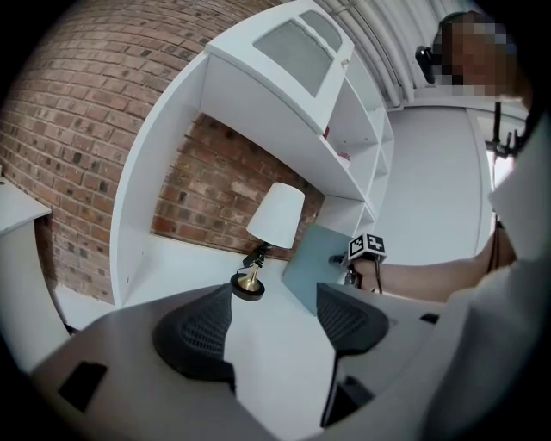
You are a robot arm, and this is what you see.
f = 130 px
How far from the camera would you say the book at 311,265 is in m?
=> 0.526
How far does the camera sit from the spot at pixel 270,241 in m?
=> 0.346
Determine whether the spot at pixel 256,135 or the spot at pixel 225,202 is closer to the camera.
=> spot at pixel 256,135
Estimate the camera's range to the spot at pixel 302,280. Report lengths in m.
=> 0.526
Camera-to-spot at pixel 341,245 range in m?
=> 0.459
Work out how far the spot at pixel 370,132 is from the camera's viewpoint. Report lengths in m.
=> 0.467
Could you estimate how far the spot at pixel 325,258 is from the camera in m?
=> 0.491
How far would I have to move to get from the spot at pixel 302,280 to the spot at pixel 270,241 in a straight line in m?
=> 0.301
